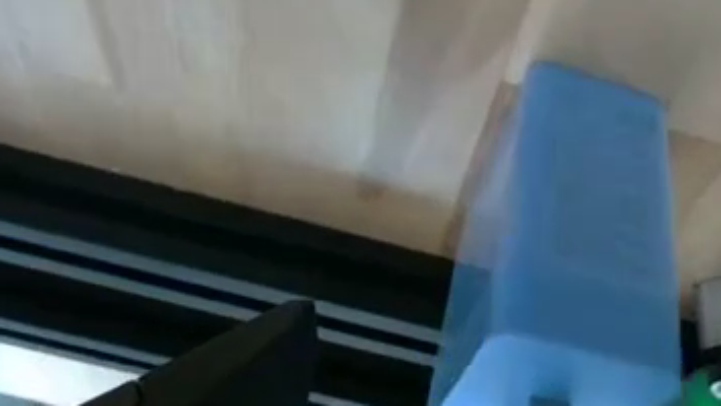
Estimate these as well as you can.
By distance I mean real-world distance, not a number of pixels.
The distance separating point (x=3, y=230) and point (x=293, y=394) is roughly 10.1cm.
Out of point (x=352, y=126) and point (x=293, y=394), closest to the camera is point (x=293, y=394).
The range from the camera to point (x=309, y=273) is 16.2cm.
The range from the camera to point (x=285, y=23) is 12.4cm.
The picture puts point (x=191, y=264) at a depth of 16.0cm.
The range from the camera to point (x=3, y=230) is 16.5cm.
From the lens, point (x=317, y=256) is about 16.5cm away.
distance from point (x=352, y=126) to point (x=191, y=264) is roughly 5.2cm
